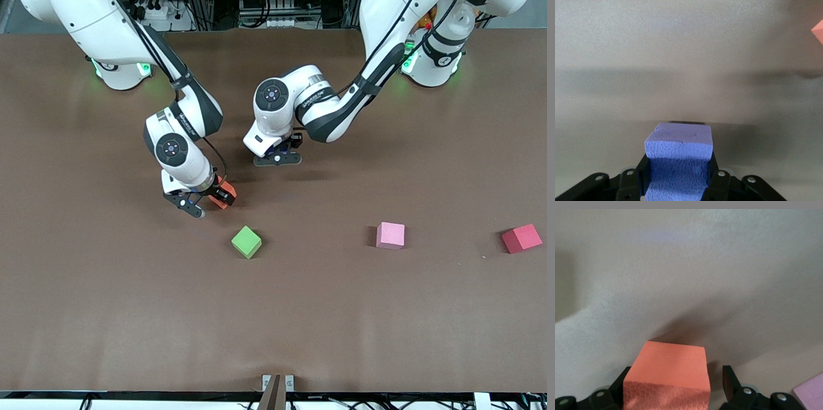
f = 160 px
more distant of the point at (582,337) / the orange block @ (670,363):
The point at (582,337)
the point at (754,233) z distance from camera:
139 millimeters
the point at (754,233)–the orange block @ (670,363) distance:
130 millimeters
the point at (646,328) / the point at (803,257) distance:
159 millimeters
